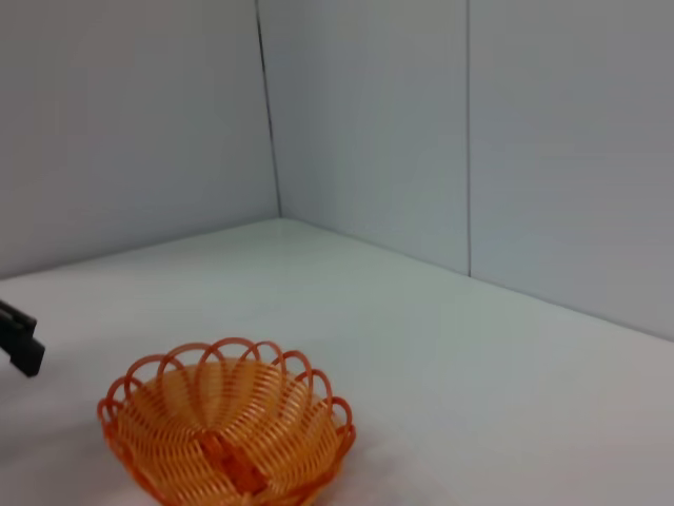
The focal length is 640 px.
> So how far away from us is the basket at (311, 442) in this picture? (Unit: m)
roughly 0.361 metres
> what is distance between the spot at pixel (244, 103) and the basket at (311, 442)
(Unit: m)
roughly 0.659 metres
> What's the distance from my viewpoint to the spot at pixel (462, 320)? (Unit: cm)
roughly 54.8 centimetres
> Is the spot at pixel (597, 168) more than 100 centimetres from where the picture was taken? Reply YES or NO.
NO
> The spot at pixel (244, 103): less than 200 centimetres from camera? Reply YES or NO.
YES
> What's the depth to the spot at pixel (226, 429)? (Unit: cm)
roughly 39.9 centimetres
